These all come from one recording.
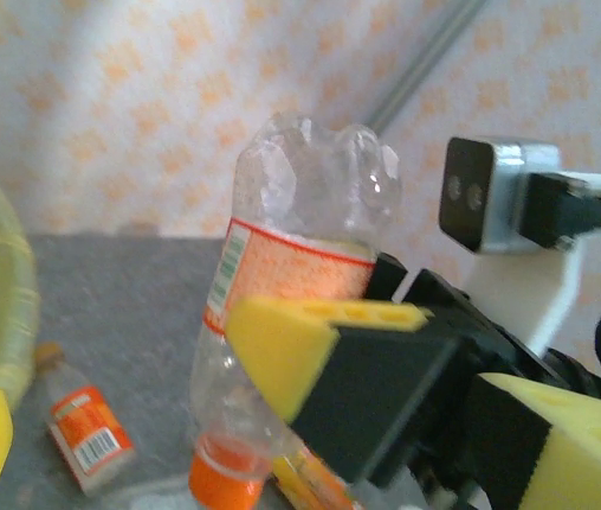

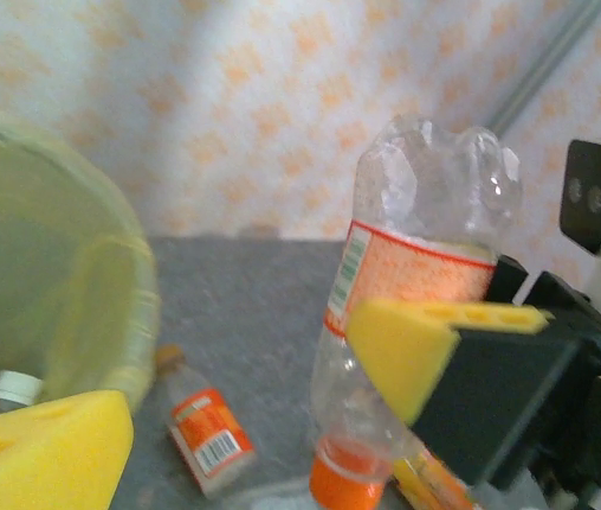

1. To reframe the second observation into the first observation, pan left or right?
right
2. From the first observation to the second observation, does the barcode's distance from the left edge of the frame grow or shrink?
grow
